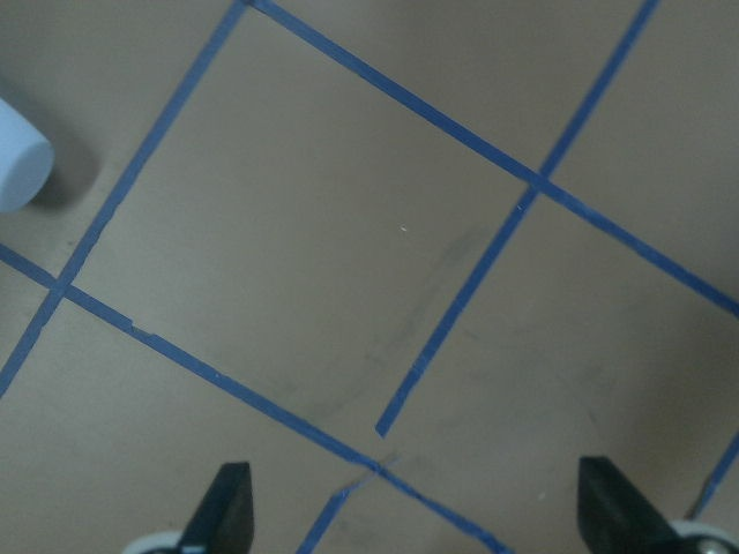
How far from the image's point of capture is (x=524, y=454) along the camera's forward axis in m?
0.391

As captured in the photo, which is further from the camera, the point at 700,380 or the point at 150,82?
the point at 700,380

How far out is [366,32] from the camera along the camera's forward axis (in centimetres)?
37.1

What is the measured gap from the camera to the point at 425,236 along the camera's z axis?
0.380 m

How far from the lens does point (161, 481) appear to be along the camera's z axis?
0.381 m

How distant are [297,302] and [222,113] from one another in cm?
14.0

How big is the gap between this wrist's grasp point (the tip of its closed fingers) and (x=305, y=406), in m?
0.233

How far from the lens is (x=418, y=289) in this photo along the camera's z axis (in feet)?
1.252

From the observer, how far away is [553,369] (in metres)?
0.388

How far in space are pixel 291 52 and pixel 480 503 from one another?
348mm

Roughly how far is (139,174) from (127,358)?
0.128 m

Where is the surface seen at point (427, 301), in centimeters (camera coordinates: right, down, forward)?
(4.0, 1.8, 38.2)

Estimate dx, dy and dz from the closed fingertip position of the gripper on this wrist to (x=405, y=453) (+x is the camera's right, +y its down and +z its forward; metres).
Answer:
(0.013, 0.069, 0.227)

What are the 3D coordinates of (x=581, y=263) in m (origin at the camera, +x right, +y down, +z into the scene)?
(0.150, -0.010, 0.385)

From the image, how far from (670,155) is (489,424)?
23.3 centimetres

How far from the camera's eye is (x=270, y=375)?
381 millimetres

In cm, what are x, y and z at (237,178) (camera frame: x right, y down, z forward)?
(-9.3, -6.9, 37.3)

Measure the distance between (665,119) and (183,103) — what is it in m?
0.339

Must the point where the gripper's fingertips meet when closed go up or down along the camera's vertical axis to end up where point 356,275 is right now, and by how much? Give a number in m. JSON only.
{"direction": "up", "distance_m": 0.059}

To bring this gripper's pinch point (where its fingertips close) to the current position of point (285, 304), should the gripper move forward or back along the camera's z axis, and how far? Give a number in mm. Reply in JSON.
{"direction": "forward", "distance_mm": 218}

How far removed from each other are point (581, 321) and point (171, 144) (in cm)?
31.4

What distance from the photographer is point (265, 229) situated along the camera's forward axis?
1.231ft

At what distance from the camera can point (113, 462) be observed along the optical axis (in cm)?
37.9
